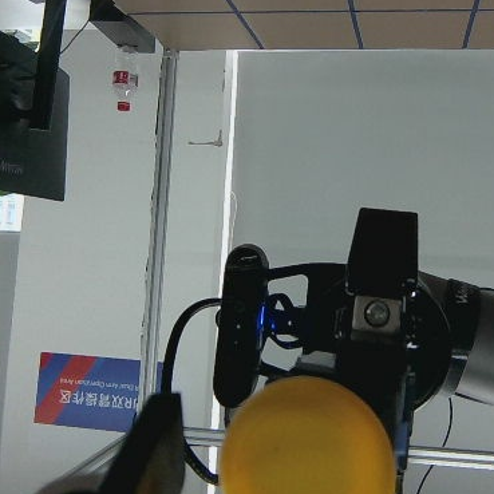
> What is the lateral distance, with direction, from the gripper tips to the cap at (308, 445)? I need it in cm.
Left 1.6 cm
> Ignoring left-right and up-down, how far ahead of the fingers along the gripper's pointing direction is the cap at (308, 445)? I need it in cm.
0.8 cm
